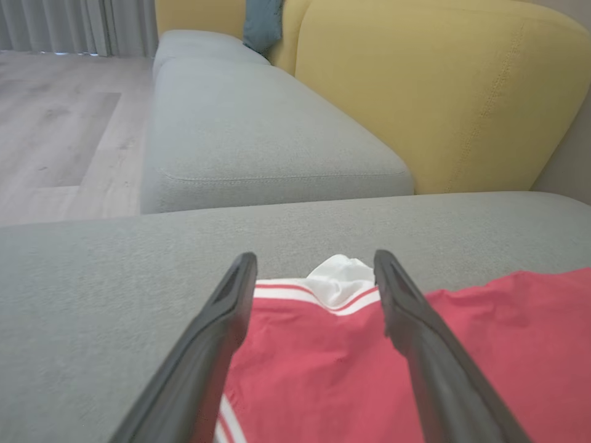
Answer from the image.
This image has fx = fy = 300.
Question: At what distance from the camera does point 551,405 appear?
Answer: 19.7 centimetres.

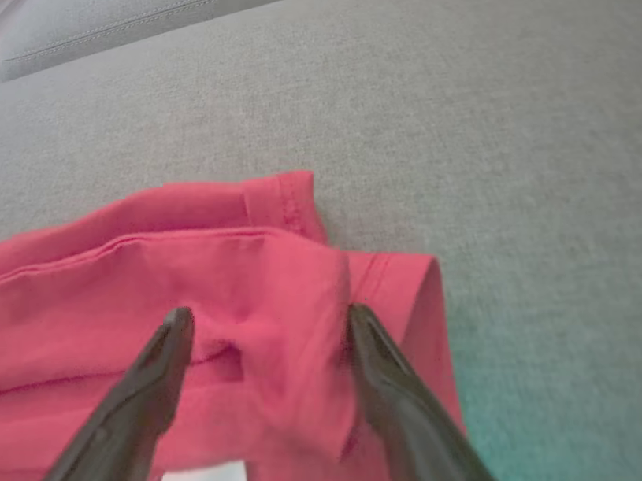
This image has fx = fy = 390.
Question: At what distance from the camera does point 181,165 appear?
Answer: 19.4 centimetres.

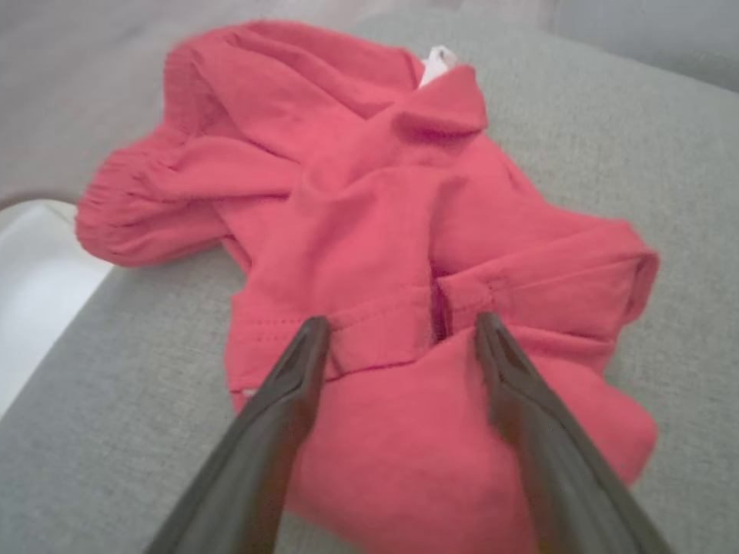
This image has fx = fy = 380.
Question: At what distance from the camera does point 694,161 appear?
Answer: 17.2 centimetres.

